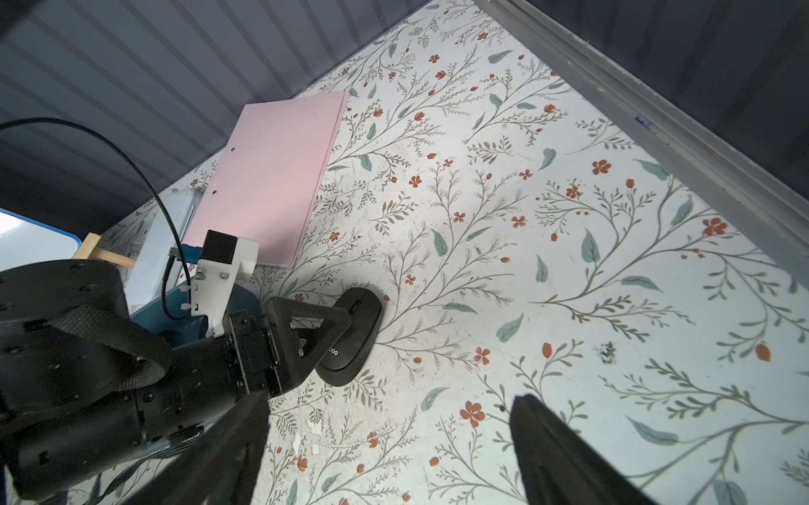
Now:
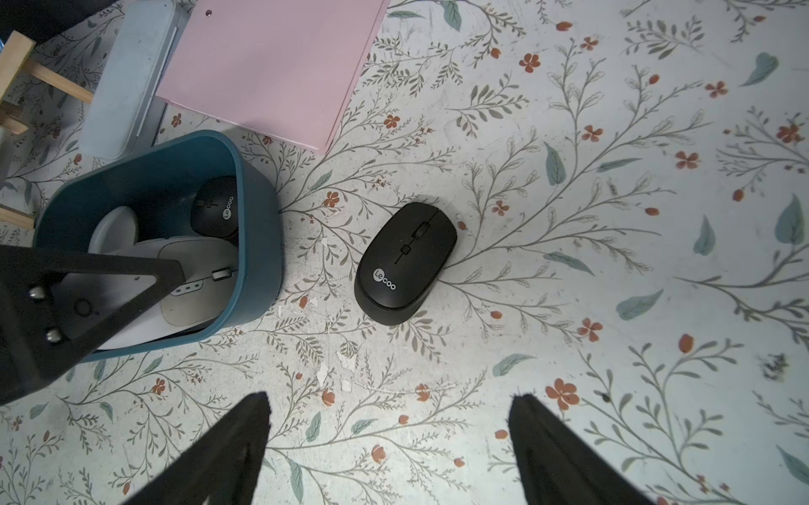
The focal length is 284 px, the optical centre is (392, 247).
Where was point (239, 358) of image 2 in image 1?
hidden
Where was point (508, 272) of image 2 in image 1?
[421, 325]
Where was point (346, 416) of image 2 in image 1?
[316, 478]
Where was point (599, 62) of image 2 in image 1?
[455, 173]
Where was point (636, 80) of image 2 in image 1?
[479, 179]
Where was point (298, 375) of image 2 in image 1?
[279, 449]
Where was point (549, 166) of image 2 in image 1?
[436, 244]
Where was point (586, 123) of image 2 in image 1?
[454, 211]
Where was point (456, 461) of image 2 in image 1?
[404, 496]
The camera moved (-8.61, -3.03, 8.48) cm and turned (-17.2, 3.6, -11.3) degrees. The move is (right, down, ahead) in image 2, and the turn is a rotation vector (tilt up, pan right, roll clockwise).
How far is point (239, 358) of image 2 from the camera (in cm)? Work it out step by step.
Match in image 1: hidden, so can't triangulate
Estimated depth: about 27.1 cm
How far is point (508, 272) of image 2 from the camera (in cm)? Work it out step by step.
Match in image 1: (421, 325)
Lens distortion: small
Without the rotation = (421, 325) rotated by (17.2, -3.6, 11.3) degrees = (395, 240)
Disparity in x = 395 - 508 = -113 px
Pixels from centre = 395 - 392 = 3 px
Depth = (focal length * move right - pixels from centre * move ahead) / disparity = (284 * (-8.61) - 3 * 8.48) / (-113) = (-2445.24 - 25.44) / (-113) = -2470.68 / (-113) = 21.9 cm
